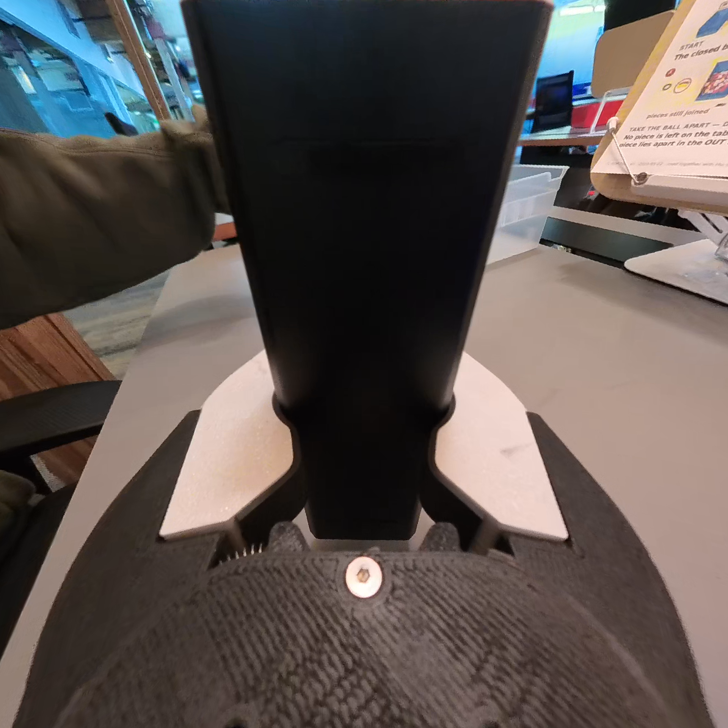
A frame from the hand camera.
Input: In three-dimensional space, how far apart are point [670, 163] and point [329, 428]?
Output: 38.5 cm
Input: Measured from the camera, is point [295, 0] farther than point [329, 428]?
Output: Nope
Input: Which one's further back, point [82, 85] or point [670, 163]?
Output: Point [82, 85]
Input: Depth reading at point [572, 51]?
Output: 448.5 cm
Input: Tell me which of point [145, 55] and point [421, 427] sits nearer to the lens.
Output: Point [421, 427]
